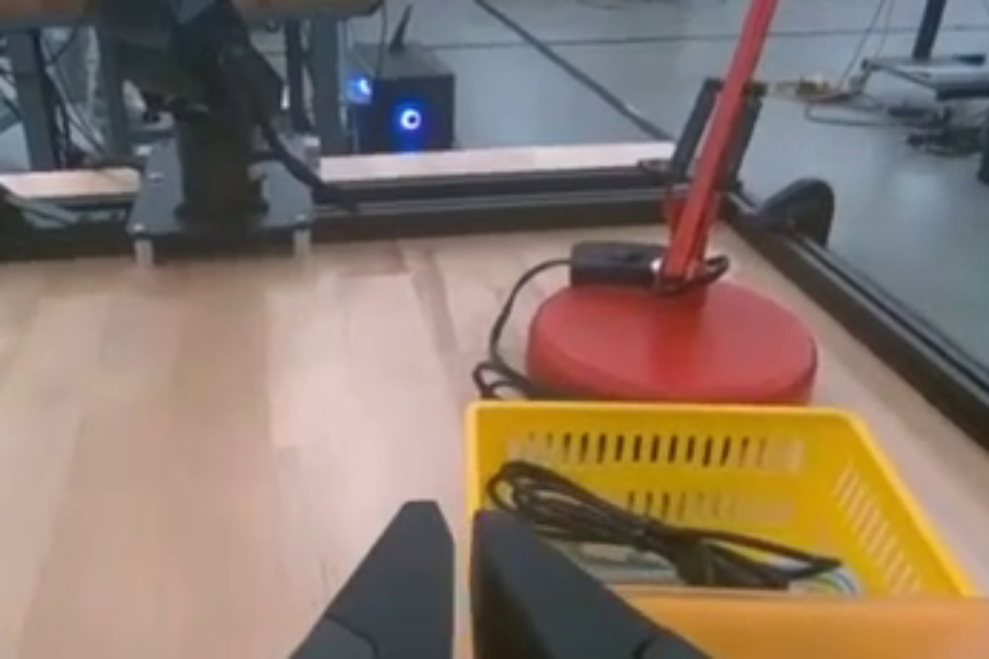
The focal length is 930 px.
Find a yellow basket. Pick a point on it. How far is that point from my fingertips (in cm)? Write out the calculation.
Where the fingertips would meet: at (483, 576), depth ~ 10.9 cm
Yellow basket: at (775, 474), depth ~ 37.5 cm
Forward = object depth - fingertip depth = 37.5 - 10.9 = 26.6 cm
Right of the fingertips ~ 14.3 cm
Down from the fingertips ~ 0.4 cm
Straight-line distance = sqrt(forward**2 + right**2 + down**2) = sqrt(26.6**2 + 14.3**2 + 0.4**2) = 30.2 cm
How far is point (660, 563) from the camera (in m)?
0.345
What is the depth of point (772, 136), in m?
3.616
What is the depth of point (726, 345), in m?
0.466
